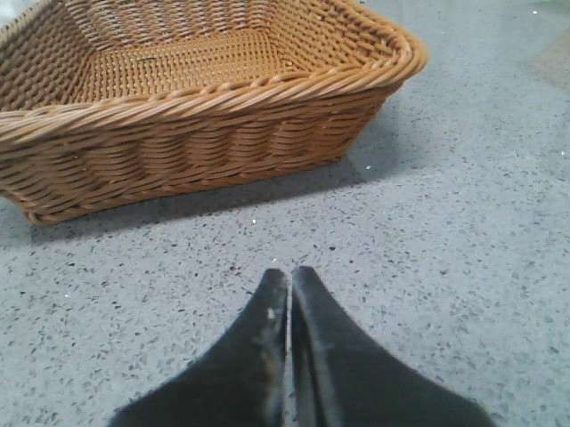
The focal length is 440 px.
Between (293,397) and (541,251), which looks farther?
(541,251)

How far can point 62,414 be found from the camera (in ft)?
0.468

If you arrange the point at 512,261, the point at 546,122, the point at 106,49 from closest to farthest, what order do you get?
the point at 512,261
the point at 546,122
the point at 106,49

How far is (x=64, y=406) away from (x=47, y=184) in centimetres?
10.2

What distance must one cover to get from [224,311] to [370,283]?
0.195ft

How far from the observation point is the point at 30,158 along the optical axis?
187 mm

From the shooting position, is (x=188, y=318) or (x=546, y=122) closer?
(x=188, y=318)

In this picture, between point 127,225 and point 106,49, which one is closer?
point 127,225

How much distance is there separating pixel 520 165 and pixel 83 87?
0.323 meters

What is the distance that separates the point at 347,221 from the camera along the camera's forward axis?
211 millimetres

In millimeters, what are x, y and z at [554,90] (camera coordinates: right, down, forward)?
(191, -75, 316)

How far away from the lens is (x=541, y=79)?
33.4 cm

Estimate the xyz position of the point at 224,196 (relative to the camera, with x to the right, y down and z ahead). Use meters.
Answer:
(-0.033, 0.000, 0.236)

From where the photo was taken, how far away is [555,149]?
0.251m

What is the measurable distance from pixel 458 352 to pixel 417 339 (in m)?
0.014

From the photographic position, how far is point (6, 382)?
0.503ft

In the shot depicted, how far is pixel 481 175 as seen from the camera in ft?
0.769

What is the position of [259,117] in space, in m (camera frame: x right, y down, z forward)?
(-0.012, -0.035, 0.196)

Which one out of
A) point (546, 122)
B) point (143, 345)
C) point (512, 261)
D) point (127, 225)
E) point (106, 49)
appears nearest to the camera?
point (143, 345)

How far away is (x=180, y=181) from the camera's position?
227mm

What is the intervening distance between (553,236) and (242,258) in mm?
136

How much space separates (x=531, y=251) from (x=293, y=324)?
13.3 cm

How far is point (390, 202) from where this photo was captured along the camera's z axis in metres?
0.221
